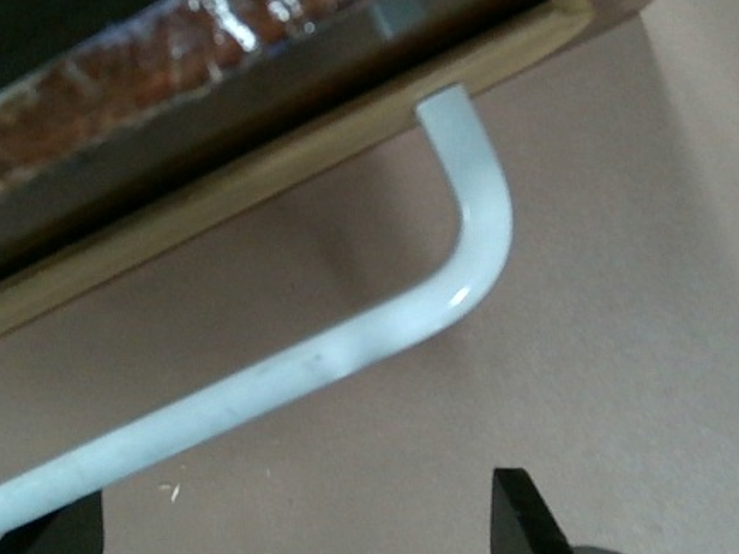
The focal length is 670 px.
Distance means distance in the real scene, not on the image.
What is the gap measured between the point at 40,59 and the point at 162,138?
0.018 metres

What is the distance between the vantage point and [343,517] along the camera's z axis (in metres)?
0.257

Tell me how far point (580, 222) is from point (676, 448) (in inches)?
3.48

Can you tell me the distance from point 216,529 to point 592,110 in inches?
8.41

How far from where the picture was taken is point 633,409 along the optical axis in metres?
0.247

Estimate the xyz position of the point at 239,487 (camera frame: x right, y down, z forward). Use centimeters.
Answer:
(-5.1, 8.2, 26.0)

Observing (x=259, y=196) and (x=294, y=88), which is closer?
(x=294, y=88)

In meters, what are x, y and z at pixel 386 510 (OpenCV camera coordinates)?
(0.006, 0.088, 0.255)

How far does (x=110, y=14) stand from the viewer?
0.079m

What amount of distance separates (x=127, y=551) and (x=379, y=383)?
0.123 metres

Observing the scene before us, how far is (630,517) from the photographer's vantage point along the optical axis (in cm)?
24.8

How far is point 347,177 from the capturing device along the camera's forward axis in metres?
0.251

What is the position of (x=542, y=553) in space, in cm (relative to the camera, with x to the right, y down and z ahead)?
(3.0, 4.9, 12.0)

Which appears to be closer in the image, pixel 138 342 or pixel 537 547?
pixel 537 547

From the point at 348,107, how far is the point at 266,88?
0.073 ft

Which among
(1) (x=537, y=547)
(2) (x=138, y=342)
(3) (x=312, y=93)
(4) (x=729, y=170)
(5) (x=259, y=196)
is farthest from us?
(2) (x=138, y=342)

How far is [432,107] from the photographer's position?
0.094 meters

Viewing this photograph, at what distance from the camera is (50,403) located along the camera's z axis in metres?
0.265

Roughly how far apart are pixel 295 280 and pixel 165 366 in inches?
2.46

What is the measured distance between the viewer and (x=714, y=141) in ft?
0.787

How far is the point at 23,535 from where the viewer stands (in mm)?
117

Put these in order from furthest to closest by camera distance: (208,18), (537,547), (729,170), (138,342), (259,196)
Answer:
(138,342) > (729,170) > (259,196) > (537,547) > (208,18)

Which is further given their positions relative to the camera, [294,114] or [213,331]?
[213,331]
